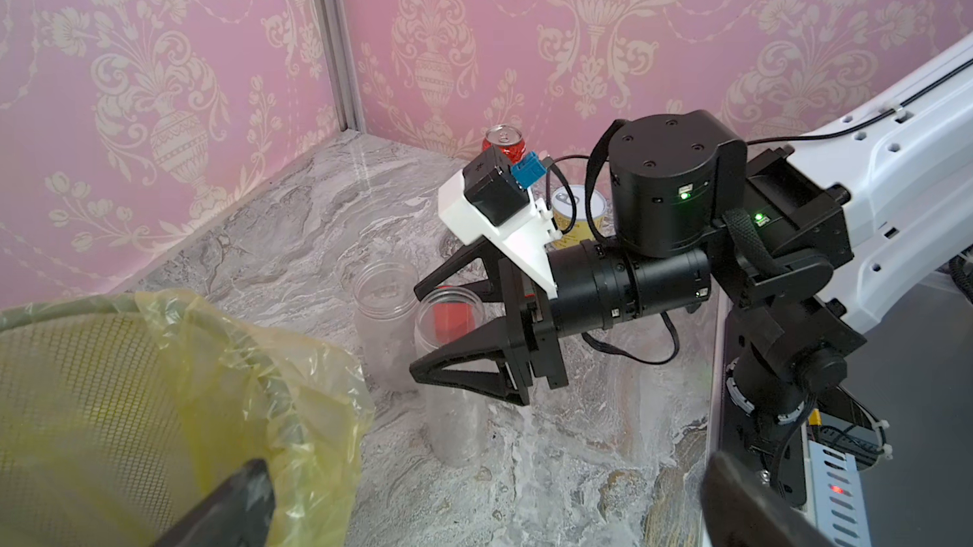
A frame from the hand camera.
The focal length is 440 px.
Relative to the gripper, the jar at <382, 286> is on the left.
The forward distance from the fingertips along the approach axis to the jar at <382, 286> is 286mm.
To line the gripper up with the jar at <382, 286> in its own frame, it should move 100mm left and 148mm down.
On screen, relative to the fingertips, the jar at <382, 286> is higher.
